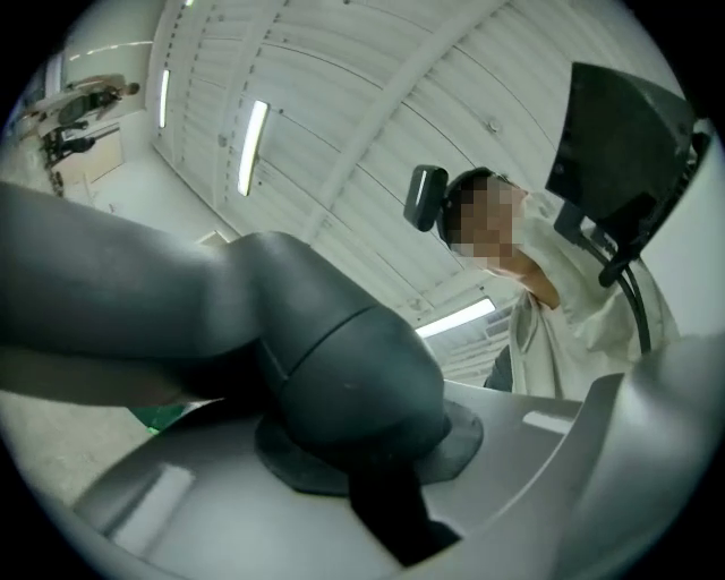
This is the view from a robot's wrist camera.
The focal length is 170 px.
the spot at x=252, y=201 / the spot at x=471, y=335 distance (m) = 3.86
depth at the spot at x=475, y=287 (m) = 1.76
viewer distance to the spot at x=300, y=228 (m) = 2.21
